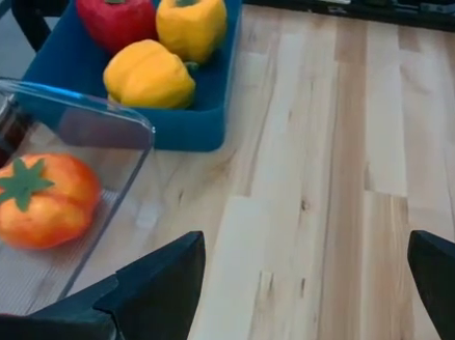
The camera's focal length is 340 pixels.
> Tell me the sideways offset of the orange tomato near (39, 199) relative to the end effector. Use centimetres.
left 18.4
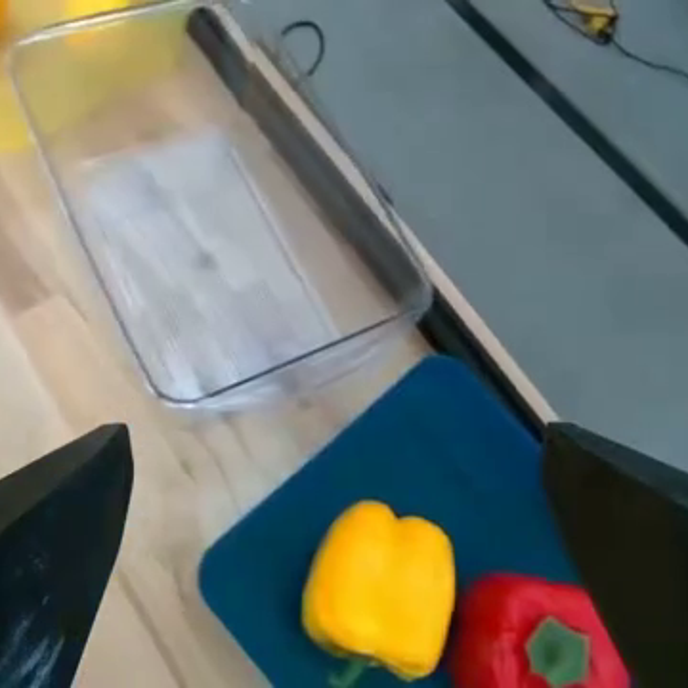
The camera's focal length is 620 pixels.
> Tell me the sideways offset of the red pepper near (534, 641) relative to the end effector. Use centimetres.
right 10.9
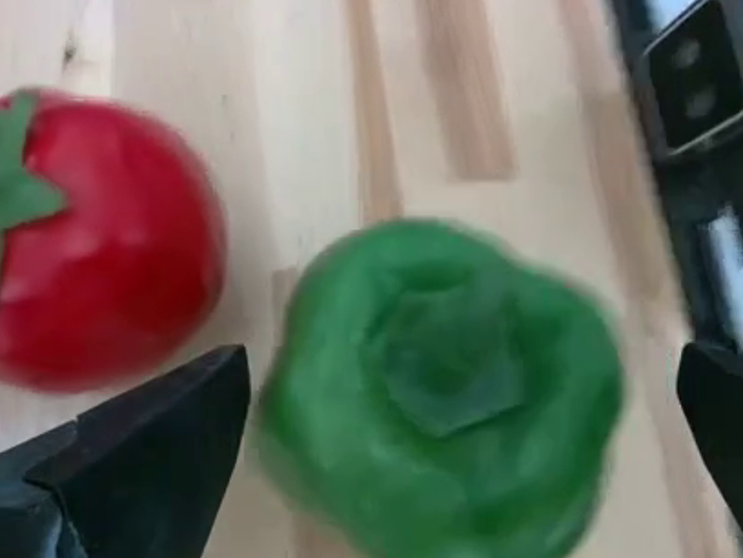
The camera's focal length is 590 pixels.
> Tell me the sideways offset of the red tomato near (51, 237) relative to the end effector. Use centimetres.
left 7.8
